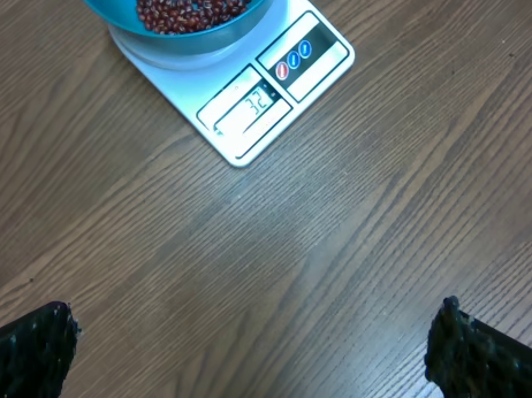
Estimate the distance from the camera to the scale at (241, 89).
32.9 cm
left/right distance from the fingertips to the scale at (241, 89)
1.4 cm left
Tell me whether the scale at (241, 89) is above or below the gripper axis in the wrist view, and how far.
0.8 cm up
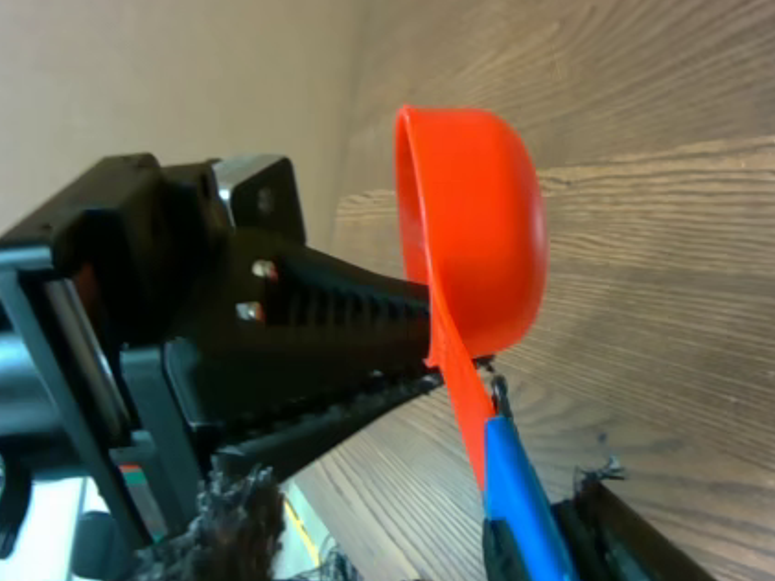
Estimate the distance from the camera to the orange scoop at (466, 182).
13.1 cm
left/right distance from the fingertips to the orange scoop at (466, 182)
0.8 cm right
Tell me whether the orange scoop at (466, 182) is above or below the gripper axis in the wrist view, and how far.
3.8 cm up
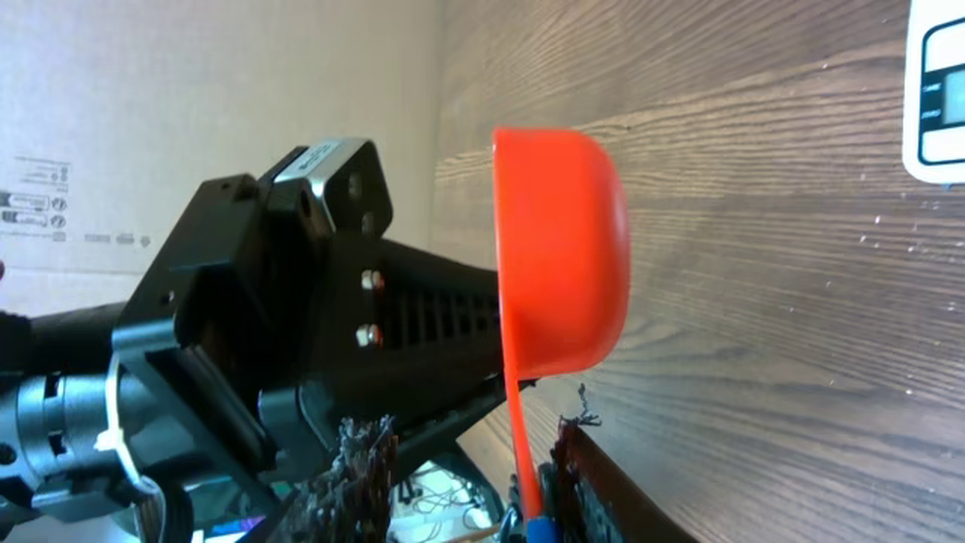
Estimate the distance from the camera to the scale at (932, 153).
20.2 cm
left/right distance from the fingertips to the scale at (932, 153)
18.8 cm right
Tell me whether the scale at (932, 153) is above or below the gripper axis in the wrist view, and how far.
3.1 cm up
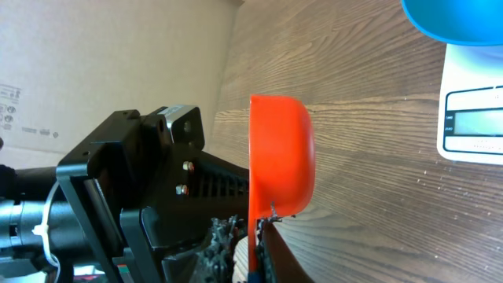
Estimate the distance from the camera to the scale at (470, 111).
22.1 cm
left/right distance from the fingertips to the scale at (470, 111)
19.2 cm right
